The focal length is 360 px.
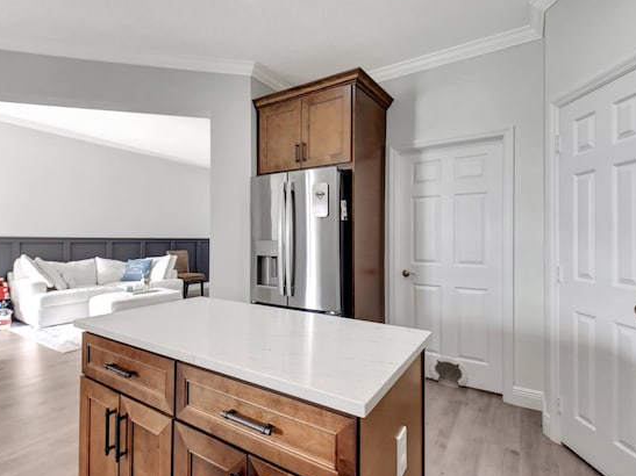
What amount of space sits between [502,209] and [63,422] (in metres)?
3.34

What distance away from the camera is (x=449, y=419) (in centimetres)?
242

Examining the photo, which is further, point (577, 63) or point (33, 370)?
point (33, 370)

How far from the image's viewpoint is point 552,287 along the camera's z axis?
2205mm

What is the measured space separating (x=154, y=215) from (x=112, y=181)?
1030 mm

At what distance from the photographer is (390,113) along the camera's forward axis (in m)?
3.14

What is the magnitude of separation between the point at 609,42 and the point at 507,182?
40.2 inches

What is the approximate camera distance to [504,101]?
2698 millimetres

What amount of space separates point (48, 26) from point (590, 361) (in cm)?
392

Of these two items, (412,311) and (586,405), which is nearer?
(586,405)

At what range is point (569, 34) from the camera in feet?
6.91

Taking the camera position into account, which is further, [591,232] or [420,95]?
[420,95]

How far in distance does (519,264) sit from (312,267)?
1.47 metres

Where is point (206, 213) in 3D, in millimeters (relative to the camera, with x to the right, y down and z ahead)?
(-2588, -578, 8189)

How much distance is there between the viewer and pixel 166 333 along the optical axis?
1.16 m

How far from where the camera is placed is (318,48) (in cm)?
280

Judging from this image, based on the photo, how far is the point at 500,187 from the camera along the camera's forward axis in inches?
109

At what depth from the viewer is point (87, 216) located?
6.14 meters

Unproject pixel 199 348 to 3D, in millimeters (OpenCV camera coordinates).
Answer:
(-339, 316, 1011)

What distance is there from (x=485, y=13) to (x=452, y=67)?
50 centimetres

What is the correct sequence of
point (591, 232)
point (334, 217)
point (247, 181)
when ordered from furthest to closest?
point (247, 181) → point (334, 217) → point (591, 232)

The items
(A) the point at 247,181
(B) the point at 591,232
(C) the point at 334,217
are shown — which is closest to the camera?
(B) the point at 591,232

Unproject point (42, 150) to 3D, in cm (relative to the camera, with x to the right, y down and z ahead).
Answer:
(-440, -140, 552)
